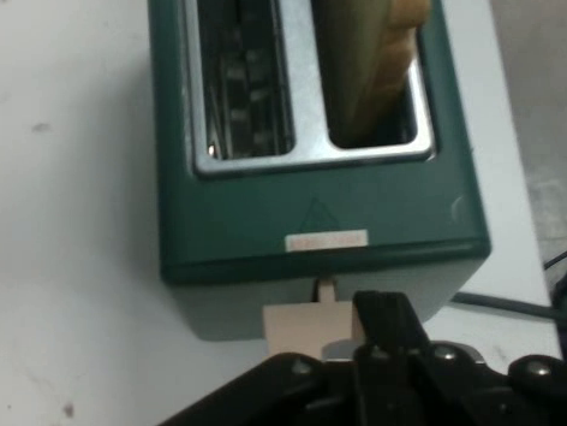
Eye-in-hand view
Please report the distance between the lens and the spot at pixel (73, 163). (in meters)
0.466 meters.
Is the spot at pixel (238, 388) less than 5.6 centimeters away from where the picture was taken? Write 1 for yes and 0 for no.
0
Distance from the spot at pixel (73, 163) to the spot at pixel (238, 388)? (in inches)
14.4 inches.
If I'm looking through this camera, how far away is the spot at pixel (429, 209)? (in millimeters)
279 millimeters.
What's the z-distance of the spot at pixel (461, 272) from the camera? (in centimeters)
30.0 centimeters.
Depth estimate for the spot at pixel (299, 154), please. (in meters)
0.284 meters.
